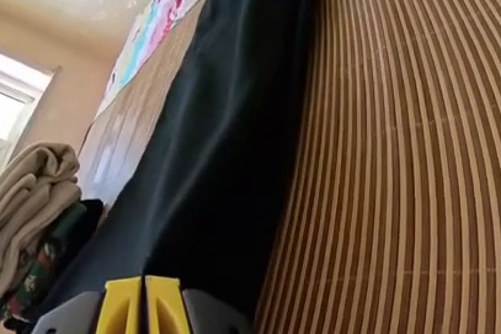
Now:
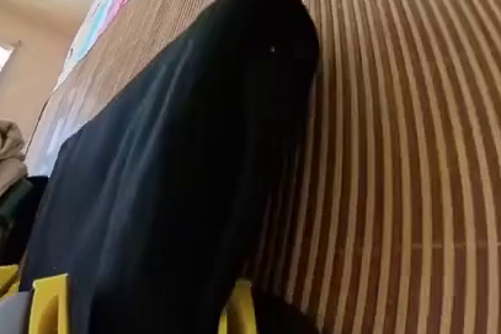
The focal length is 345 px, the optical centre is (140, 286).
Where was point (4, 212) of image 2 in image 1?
[58, 234]
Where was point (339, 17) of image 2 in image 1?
[418, 57]
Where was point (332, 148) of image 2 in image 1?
[430, 183]
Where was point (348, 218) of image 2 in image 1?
[451, 248]
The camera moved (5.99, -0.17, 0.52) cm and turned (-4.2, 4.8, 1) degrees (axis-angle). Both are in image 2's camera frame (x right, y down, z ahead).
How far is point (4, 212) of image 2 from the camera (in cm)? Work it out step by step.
Match in image 1: (58, 234)
Lens distortion: too large to triangulate
Depth ~ 79.4 cm
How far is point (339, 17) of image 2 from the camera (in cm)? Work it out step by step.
Match in image 1: (418, 57)
Lens distortion: too large to triangulate
Depth ~ 19.7 cm
